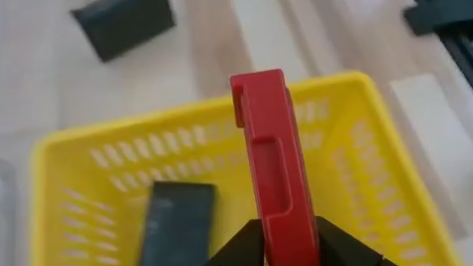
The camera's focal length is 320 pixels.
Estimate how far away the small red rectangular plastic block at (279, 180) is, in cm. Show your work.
Actual size ~ 1.4 cm
Opposite edges: (253, 185), (305, 176)
Apparent size = sqrt((305 - 253)**2 + (185 - 176)**2) = 53 px
Depth = focal length * actual size / apparent size = 320 * 1.4 / 53 = 8.5 cm
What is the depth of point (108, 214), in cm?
16.8
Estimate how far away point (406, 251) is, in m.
0.145
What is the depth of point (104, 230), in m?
0.161
